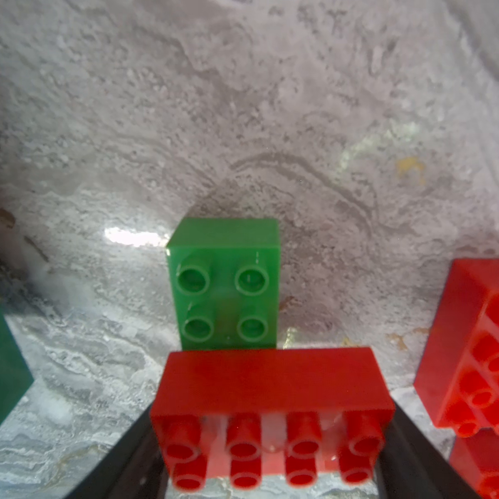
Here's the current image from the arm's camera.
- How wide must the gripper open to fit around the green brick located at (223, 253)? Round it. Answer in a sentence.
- For the green brick located at (223, 253), the width is 3 centimeters.
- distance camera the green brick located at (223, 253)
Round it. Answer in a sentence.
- The camera sees the green brick located at (223, 253) at a depth of 8 centimeters.
